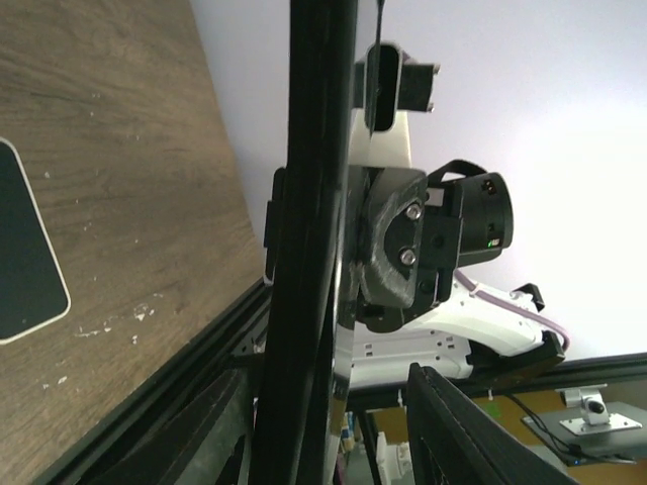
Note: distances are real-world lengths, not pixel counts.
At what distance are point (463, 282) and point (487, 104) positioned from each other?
47.9 centimetres

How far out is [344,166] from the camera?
0.073 metres

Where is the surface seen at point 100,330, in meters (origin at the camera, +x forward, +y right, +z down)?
(0.378, -0.218, 0.082)

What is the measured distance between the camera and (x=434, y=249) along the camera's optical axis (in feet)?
0.690

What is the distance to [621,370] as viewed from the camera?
773mm

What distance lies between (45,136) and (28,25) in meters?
0.109

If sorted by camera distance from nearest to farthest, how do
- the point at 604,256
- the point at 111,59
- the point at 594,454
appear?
the point at 111,59
the point at 594,454
the point at 604,256

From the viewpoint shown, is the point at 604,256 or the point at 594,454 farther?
the point at 604,256

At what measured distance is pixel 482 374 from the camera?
484 millimetres

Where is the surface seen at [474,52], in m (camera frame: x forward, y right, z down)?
(0.711, 0.266, -0.351)

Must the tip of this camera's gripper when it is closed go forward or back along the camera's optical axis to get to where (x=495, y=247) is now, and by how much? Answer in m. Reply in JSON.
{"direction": "forward", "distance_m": 0.184}

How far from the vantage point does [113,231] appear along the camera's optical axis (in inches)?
16.56

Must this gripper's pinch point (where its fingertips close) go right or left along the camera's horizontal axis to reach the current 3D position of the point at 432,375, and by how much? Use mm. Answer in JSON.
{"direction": "right", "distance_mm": 22}

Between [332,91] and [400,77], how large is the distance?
0.463ft

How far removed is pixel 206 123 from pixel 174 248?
0.271 meters

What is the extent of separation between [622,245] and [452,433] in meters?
0.871

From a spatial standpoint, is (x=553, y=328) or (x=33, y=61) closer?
(x=33, y=61)

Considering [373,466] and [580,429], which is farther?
[373,466]

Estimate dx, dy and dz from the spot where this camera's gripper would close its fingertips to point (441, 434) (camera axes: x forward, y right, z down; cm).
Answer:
(-2.7, 1.9, -0.2)

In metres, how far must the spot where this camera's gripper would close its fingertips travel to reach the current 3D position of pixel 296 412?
0.018

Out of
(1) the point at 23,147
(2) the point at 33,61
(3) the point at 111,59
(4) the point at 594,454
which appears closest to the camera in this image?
(1) the point at 23,147

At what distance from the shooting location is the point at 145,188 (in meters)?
0.486

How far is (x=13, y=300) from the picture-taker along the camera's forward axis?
292 millimetres

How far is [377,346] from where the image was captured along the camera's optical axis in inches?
20.44

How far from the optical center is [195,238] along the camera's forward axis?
0.578m

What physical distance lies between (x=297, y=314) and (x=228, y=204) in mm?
660

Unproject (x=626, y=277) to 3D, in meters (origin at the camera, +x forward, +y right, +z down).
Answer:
(0.755, 0.576, 0.060)
